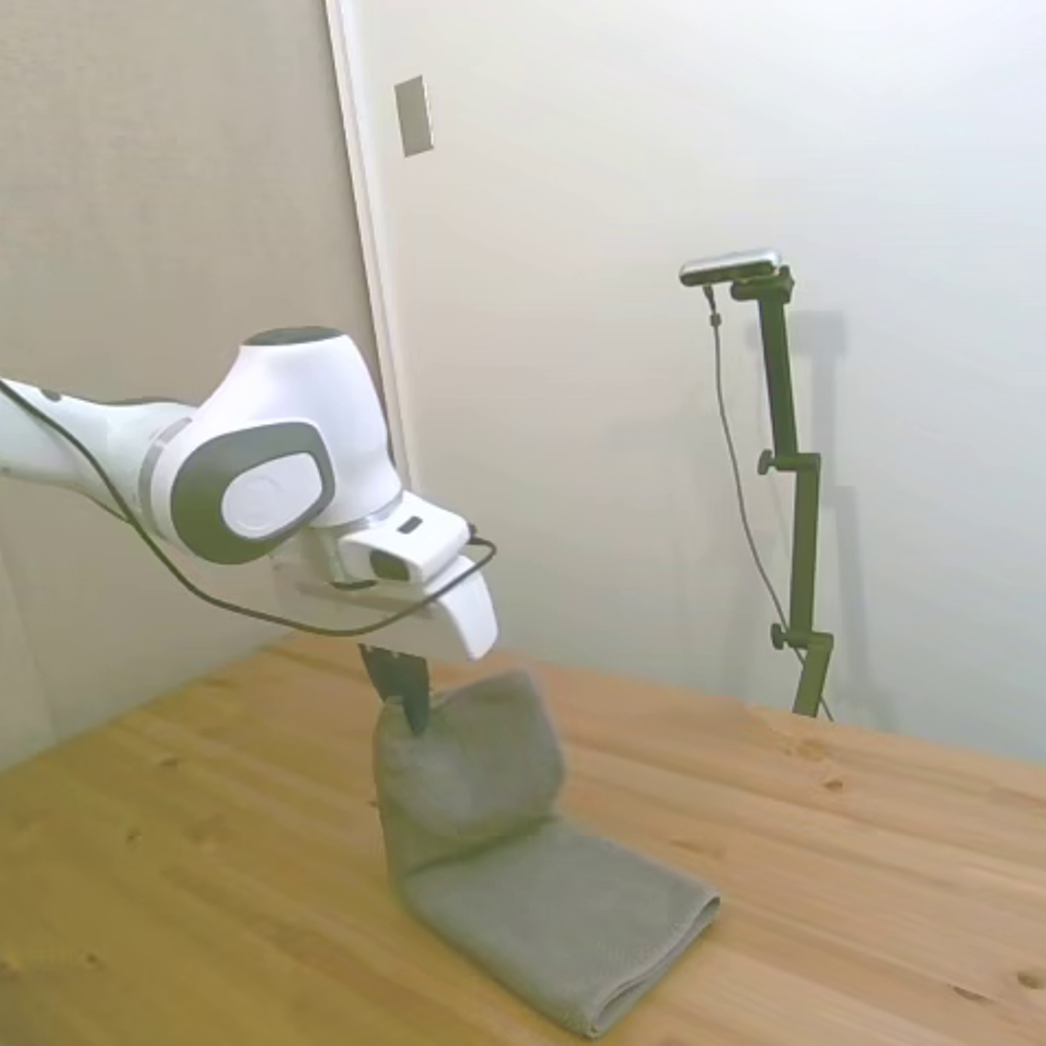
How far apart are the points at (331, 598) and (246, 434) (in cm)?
19.6
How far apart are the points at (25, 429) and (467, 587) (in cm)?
31.2
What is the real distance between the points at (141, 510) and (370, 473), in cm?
15.7
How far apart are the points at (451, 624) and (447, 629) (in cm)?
1.2
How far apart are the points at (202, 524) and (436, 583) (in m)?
0.169
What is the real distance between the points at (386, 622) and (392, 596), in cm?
2.8
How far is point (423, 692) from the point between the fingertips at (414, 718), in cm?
3.2
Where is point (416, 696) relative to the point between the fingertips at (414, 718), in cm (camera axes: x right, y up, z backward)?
0.3, 2.4, 2.5
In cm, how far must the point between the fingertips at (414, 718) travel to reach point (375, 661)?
7.0
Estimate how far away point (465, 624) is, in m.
0.621
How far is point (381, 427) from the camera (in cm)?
61.6
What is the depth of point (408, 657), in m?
0.694
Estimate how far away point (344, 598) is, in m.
0.685
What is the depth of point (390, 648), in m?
0.697
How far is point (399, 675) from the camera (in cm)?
70.9
